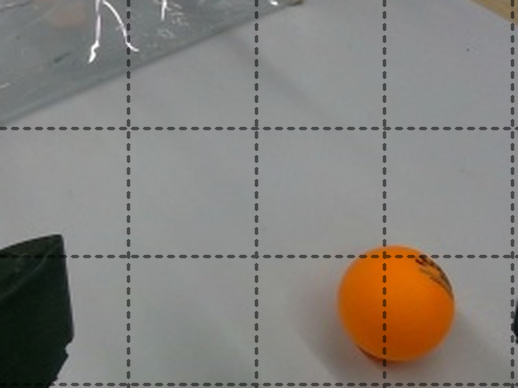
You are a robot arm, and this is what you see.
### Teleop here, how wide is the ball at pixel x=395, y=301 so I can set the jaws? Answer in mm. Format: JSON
{"result_mm": 38}

